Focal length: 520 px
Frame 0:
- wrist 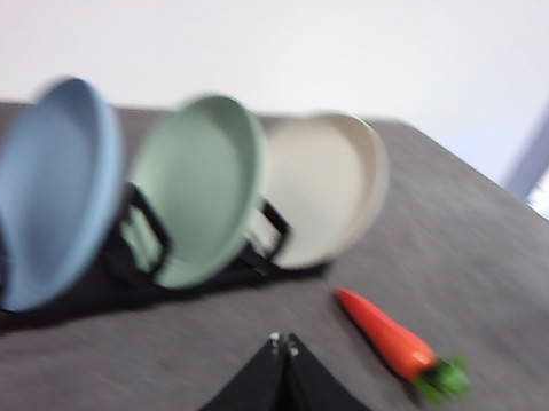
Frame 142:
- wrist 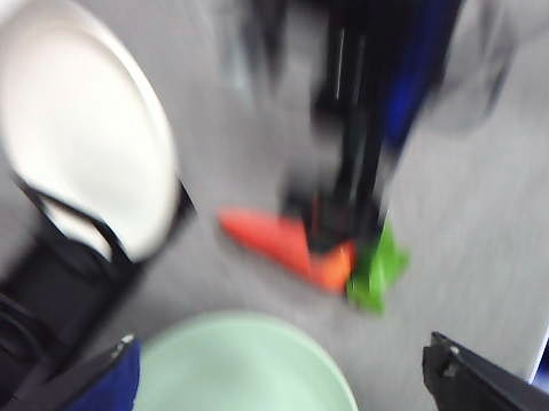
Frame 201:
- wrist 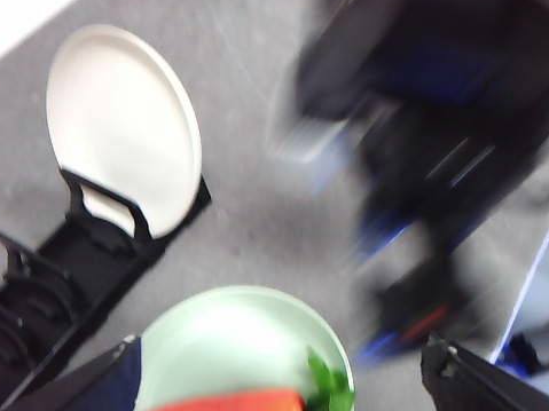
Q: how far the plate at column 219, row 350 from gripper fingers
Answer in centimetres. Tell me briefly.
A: Roughly 34.5 centimeters.
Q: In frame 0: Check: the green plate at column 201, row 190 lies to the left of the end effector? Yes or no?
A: Yes.
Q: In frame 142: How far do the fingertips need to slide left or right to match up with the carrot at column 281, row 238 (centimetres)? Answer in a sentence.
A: It comes to 0.2 centimeters left.
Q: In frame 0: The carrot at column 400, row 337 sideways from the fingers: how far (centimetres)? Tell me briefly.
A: Something like 11.9 centimeters right.
